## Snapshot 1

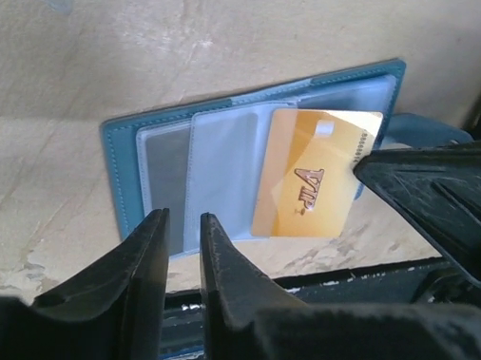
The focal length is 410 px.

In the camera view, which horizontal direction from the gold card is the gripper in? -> left
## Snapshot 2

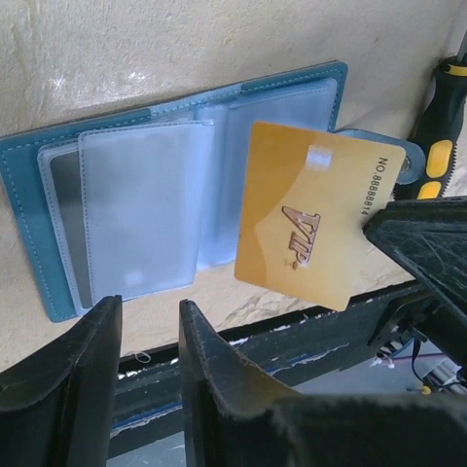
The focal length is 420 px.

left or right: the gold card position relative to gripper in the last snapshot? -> right
